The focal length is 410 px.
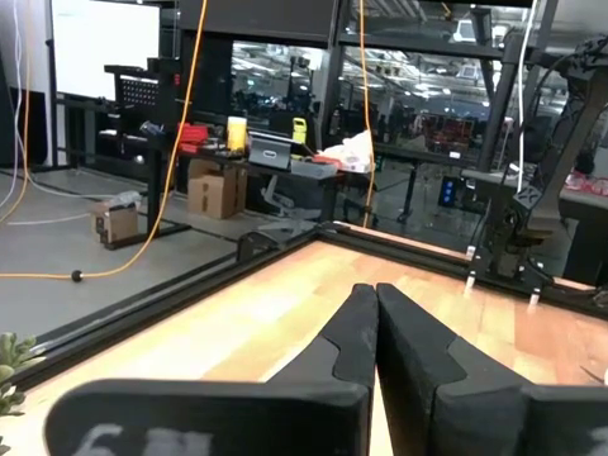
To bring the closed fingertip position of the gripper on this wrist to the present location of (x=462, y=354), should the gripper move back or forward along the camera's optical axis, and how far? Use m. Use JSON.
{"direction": "back", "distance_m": 0.043}

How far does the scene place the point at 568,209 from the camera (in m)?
1.033

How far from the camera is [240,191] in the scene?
3.572 m

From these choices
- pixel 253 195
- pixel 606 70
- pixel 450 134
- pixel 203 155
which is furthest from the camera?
pixel 253 195

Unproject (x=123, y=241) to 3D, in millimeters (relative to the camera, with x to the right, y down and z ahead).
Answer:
(-1107, 82, 2614)

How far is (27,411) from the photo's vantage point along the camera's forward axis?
325 mm

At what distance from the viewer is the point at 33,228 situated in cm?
271.8

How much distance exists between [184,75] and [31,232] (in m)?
1.397

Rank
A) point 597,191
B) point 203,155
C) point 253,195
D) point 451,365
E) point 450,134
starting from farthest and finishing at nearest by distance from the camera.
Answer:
point 253,195 > point 450,134 > point 203,155 > point 597,191 > point 451,365

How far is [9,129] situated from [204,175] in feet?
5.485

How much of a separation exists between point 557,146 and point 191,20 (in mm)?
3267

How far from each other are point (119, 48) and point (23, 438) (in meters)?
3.790

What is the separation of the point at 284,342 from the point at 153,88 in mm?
2030

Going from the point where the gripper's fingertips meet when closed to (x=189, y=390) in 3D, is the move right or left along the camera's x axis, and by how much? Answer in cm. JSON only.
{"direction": "left", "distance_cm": 2.8}

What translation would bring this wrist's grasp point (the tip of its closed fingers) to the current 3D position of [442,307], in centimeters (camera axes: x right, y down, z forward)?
(19.2, 10.0, 49.6)

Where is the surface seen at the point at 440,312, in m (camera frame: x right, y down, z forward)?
(0.201, 0.124, 0.589)

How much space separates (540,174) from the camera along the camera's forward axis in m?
0.629

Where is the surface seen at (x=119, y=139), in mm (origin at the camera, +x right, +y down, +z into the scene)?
(-982, -473, 2276)

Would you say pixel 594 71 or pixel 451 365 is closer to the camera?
pixel 451 365

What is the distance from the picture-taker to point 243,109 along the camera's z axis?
3.725m

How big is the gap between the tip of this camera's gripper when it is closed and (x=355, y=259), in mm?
657

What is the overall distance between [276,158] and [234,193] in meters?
1.480

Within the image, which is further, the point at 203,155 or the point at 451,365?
the point at 203,155

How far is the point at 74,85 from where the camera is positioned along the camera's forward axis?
143.31 inches

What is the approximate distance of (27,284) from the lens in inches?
79.84

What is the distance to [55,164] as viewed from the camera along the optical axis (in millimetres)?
3879

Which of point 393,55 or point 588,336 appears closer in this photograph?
point 588,336
